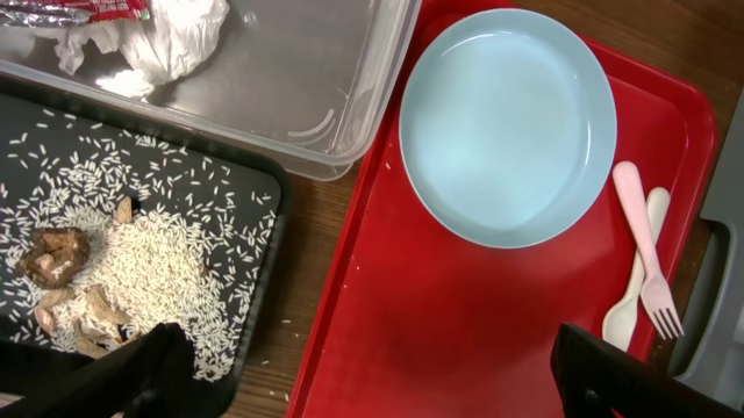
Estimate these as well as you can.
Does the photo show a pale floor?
no
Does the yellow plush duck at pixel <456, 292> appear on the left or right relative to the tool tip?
This photo doesn't show any yellow plush duck.
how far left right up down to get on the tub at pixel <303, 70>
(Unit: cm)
left 5.2 centimeters, up 4.2 centimeters
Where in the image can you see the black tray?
<176, 139>
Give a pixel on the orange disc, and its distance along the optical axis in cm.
No orange disc in view, so I can't say.
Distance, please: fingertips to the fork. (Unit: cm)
33.0 centimeters
